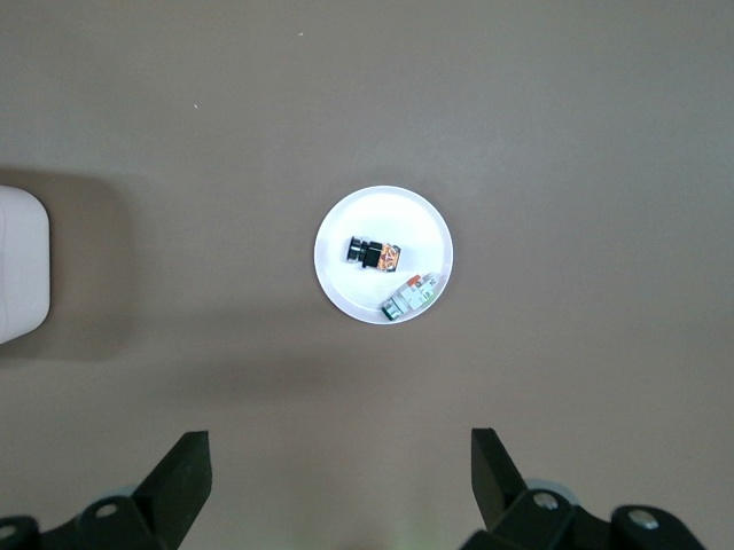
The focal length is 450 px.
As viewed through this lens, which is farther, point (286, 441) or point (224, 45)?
point (286, 441)

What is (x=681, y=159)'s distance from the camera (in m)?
0.597

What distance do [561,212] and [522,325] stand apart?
0.542ft

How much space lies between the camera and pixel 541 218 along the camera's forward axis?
606 mm

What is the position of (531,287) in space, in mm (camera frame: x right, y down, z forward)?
(225, 14, 617)

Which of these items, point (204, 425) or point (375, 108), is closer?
point (375, 108)

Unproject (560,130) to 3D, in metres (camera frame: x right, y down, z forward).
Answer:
(0.256, -0.197, 0.592)

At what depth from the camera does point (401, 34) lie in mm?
577

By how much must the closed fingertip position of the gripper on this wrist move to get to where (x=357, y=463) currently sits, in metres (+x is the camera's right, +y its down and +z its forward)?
(-0.007, 0.213, 0.481)

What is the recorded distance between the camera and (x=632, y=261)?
613mm

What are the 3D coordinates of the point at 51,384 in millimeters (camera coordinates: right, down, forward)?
(-456, 154, 628)

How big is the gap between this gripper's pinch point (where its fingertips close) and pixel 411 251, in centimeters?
46.0

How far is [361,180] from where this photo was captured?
59.9 centimetres

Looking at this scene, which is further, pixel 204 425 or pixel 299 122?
pixel 204 425

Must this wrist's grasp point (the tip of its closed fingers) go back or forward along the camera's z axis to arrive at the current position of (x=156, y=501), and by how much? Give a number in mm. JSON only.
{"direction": "back", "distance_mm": 50}

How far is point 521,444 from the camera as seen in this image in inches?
25.30

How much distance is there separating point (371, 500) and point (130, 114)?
638 millimetres

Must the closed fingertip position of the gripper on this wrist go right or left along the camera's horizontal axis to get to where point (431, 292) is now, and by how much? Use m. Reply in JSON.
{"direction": "right", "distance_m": 0.094}

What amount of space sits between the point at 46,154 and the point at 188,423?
418 mm

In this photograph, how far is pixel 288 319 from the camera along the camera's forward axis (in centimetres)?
62.0

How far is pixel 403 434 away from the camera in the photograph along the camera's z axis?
0.640 m

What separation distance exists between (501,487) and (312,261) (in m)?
0.516

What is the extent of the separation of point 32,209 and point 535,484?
0.788m

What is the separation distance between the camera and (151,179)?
59.7 cm

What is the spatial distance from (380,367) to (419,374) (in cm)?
5.6
